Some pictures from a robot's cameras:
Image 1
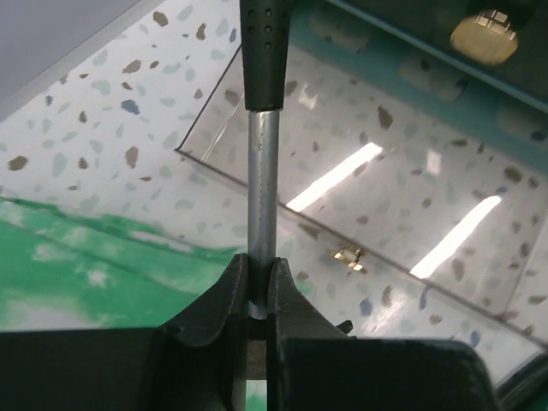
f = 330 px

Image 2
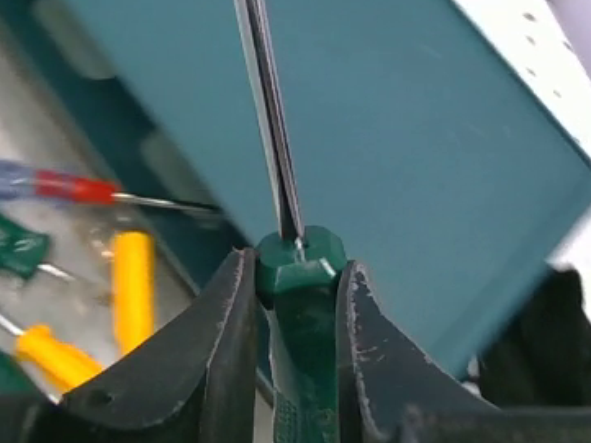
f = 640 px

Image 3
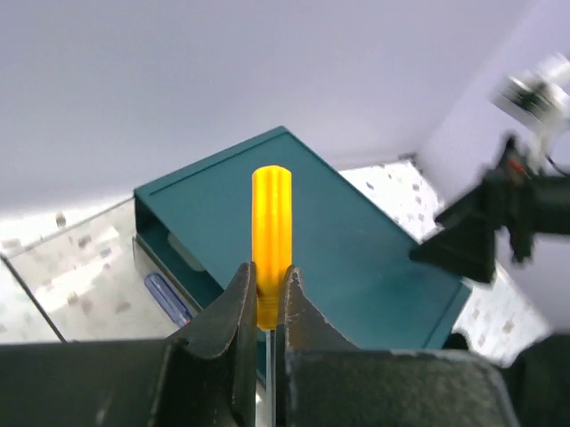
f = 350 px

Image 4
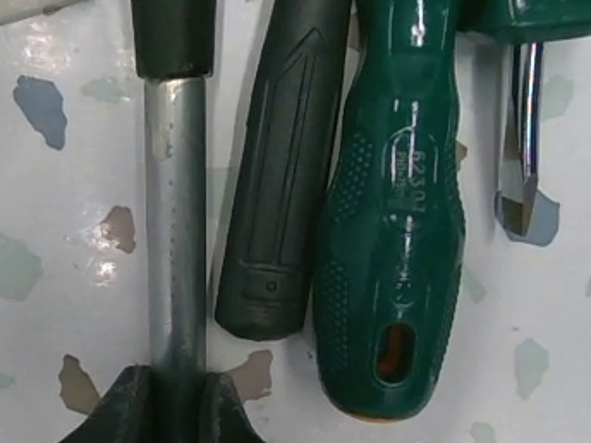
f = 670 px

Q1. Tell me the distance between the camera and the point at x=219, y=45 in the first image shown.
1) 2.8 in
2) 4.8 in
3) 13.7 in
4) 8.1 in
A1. 3)

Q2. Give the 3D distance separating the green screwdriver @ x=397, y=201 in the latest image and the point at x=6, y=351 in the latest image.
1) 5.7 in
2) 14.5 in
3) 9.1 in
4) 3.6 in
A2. 4)

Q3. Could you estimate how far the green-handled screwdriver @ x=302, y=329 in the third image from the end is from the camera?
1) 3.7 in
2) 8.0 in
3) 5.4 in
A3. 3)

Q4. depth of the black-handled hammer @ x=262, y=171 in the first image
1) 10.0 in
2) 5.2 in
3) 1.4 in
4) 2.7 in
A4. 2)

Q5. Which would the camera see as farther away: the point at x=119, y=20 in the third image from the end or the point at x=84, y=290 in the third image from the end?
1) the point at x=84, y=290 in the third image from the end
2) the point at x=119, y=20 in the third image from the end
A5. 1)

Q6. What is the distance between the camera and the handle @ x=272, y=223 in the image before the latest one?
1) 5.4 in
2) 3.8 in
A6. 1)

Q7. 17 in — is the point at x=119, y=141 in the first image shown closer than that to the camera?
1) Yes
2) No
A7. 1)

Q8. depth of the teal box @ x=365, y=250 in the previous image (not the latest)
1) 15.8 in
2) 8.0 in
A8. 1)

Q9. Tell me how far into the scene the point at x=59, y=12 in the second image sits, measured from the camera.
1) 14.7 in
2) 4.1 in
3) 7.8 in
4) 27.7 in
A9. 1)

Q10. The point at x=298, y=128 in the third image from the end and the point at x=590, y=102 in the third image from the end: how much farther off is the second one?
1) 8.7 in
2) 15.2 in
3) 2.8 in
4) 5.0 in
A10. 2)

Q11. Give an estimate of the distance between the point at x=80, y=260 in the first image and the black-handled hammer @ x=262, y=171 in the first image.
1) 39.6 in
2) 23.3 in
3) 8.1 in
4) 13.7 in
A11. 3)

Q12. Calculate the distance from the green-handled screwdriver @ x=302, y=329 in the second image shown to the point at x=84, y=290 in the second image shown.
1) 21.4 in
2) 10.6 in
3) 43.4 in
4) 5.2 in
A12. 2)

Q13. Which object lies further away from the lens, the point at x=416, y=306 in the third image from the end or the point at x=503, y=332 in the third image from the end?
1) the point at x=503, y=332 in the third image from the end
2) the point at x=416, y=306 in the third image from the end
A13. 1)

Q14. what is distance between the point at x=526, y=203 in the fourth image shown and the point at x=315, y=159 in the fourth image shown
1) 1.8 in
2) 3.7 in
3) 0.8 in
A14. 1)

